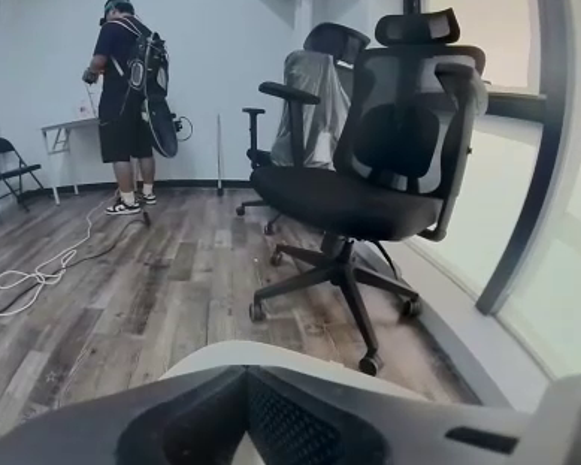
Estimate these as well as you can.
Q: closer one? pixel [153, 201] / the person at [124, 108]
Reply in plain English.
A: In the comparison between pixel [153, 201] and the person at [124, 108], the closer to the camera is the person at [124, 108].
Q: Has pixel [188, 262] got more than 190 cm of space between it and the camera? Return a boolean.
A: false
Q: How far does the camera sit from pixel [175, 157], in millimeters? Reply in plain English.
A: Pixel [175, 157] has a depth from the camera of 2037 mm.
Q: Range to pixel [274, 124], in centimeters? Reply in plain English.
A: Seen from the camera, pixel [274, 124] lies at a depth of 220.8 cm.
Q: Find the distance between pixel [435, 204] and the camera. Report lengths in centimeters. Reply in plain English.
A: Seen from the camera, pixel [435, 204] lies at a depth of 58.2 cm.
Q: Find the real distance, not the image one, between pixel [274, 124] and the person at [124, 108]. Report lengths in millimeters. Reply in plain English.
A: The segment joining pixel [274, 124] and the person at [124, 108] has a length of 1429 mm.
